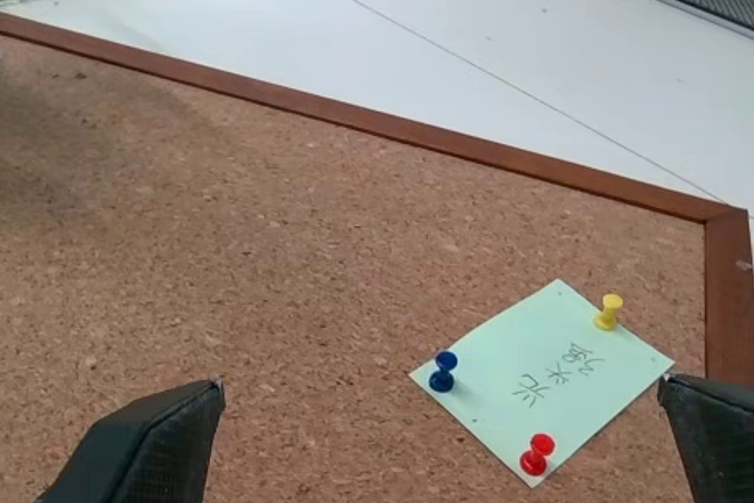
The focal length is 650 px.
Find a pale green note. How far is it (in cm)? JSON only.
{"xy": [543, 379], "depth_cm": 20.2}
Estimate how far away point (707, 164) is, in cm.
32.4
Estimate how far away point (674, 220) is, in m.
0.267
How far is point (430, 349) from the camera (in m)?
0.206
